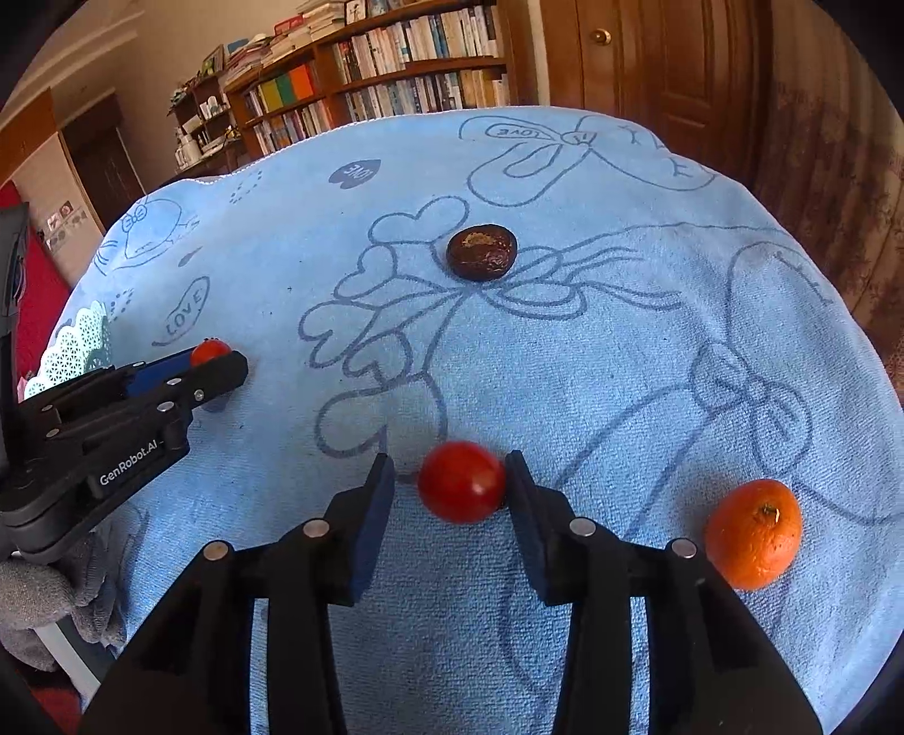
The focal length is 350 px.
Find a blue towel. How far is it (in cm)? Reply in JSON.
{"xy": [664, 353], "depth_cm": 14.2}
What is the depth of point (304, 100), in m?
1.186
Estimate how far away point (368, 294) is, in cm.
19.8
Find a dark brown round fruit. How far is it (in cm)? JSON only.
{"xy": [481, 251], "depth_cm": 17.7}
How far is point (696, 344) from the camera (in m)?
0.139
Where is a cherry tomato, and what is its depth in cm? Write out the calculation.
Position in the image: (459, 478)
Endpoints: (417, 482), (504, 482)
Apparent span = 504 - 417 = 87 px
Actual span ~ 2.7 cm
Depth = focal length * actual span / apparent span = 350 * 2.7 / 87 = 10.9 cm
